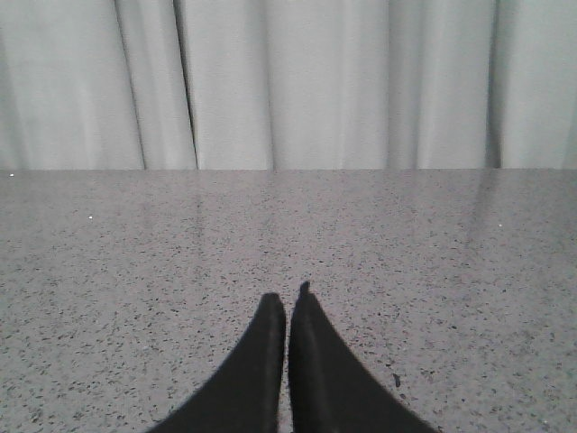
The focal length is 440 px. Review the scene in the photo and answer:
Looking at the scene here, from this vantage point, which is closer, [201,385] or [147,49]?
[201,385]

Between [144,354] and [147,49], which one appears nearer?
[144,354]

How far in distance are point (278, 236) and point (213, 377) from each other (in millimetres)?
334

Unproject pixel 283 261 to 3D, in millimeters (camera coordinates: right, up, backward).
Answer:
(-5, -51, -364)

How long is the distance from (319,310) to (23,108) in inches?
25.17

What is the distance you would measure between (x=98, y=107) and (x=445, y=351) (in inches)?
20.57

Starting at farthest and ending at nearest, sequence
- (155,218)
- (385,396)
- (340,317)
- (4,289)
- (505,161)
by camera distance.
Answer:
(505,161) > (155,218) > (4,289) > (340,317) > (385,396)

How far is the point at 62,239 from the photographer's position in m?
0.414

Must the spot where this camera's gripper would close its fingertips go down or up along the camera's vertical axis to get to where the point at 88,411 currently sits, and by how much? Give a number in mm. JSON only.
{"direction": "down", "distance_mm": 72}

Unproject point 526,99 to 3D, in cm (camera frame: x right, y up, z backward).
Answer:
(30.8, 12.8, -58.4)

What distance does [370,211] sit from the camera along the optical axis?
0.466m

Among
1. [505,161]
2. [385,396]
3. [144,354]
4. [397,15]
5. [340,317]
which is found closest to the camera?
[385,396]

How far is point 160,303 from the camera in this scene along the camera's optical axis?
0.309 m

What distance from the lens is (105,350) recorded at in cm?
26.5

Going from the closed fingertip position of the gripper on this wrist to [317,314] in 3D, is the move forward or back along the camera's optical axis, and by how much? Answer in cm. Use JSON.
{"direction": "back", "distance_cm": 1.7}

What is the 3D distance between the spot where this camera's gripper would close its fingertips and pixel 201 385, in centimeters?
14.4

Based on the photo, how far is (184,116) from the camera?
0.599 metres

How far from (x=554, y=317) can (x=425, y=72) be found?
37.6cm

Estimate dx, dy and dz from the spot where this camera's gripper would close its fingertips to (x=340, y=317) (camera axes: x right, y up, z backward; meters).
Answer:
(0.034, -0.045, -0.175)

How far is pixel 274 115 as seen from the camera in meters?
0.624

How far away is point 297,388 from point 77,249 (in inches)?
13.91

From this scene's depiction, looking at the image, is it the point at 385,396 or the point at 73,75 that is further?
the point at 73,75

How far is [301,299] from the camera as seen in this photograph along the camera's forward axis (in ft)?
0.357

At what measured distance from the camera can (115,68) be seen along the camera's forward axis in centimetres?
58.0

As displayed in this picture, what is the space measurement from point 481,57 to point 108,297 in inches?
20.68

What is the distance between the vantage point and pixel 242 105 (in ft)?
1.924

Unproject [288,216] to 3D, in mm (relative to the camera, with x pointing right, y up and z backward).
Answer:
(-1, -18, -455)
